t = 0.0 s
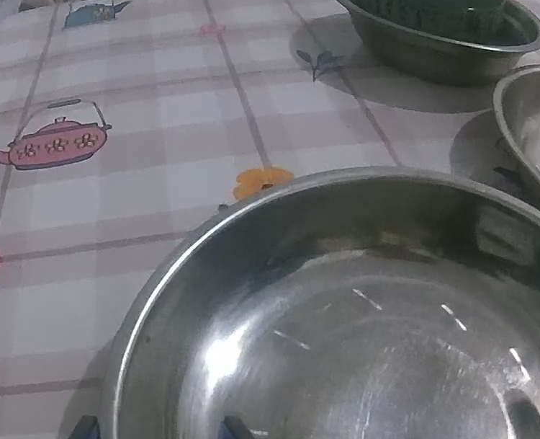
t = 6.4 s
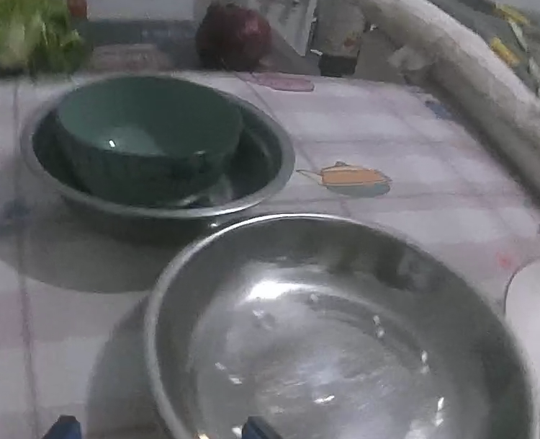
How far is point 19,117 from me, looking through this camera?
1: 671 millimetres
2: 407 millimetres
2: 407 millimetres
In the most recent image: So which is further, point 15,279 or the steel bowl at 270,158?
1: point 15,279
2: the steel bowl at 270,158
2: the steel bowl at 270,158
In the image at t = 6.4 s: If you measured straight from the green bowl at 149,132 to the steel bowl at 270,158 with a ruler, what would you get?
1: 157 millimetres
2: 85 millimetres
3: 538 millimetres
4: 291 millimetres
2: 85 millimetres
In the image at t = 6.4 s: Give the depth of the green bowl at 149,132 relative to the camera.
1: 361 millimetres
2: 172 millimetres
1: 361 millimetres
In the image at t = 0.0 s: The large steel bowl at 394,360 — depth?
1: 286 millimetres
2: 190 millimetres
2: 190 millimetres
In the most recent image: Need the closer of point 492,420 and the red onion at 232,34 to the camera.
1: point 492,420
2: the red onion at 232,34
1: point 492,420
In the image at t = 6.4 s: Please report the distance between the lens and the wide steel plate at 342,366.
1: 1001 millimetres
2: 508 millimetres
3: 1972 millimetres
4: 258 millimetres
4: 258 millimetres
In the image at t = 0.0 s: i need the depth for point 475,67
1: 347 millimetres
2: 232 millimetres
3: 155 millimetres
1: 347 millimetres
